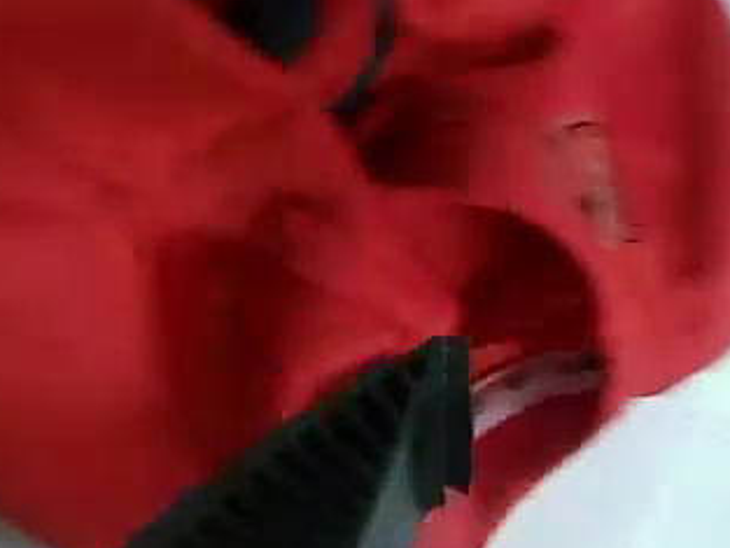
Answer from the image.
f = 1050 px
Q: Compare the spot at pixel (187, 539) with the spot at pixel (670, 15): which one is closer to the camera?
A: The spot at pixel (187, 539)
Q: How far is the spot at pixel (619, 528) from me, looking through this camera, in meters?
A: Approximately 0.244 metres
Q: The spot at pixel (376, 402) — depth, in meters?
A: Approximately 0.123 metres
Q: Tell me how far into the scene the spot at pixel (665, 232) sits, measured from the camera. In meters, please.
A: Approximately 0.226 metres
